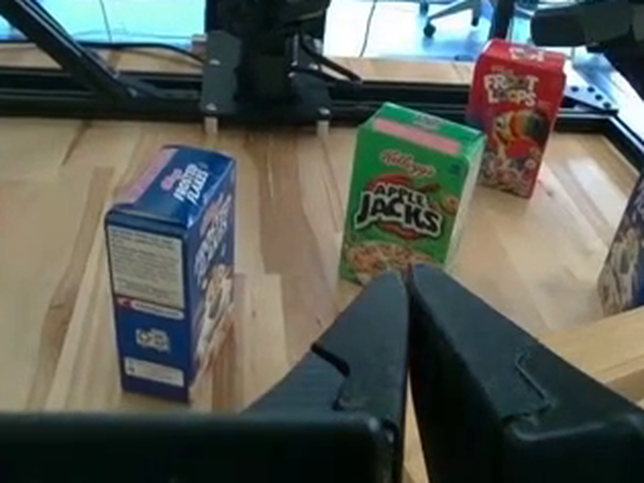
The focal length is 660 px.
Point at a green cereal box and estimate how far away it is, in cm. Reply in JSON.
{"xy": [418, 159], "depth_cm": 40.1}
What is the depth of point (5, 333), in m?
0.393
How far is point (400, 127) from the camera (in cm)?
40.8
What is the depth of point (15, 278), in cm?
43.3
